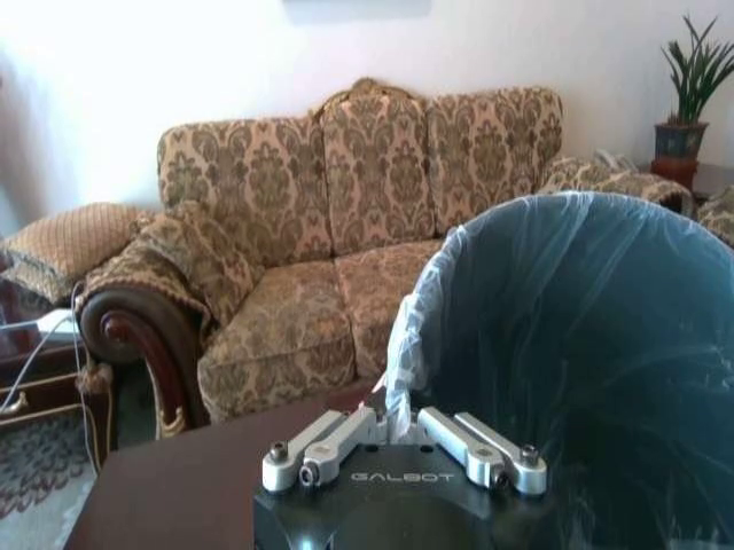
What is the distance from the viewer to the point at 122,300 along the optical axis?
118.1 centimetres

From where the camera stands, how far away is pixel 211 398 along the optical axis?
1.281 m

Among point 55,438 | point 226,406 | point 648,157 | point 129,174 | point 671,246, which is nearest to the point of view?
point 671,246

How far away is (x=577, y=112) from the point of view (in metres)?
2.315

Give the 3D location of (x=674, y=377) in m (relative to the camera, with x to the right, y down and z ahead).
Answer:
(0.225, 0.054, 0.275)

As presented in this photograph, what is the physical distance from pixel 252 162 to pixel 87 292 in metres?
0.776

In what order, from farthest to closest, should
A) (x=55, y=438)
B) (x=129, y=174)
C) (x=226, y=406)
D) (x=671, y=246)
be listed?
(x=129, y=174)
(x=55, y=438)
(x=226, y=406)
(x=671, y=246)

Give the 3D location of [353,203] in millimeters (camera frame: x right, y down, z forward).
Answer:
(-87, -282, 1826)

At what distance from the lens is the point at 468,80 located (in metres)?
2.137

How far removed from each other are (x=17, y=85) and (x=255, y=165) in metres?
1.103

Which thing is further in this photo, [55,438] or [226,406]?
[55,438]

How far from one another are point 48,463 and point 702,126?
356.3cm

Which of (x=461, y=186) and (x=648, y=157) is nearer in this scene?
(x=461, y=186)

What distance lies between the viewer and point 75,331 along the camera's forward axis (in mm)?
1283

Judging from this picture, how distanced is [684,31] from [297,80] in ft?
7.928

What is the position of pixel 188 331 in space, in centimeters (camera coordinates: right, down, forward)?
(-63.0, 13.2, 128.1)

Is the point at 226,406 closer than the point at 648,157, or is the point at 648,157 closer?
the point at 226,406

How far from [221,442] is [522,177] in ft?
5.664

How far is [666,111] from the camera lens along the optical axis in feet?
8.015

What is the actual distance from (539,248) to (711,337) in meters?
0.120

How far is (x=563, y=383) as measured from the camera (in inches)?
12.92

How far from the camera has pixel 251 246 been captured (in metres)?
1.732

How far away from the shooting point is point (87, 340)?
1195mm
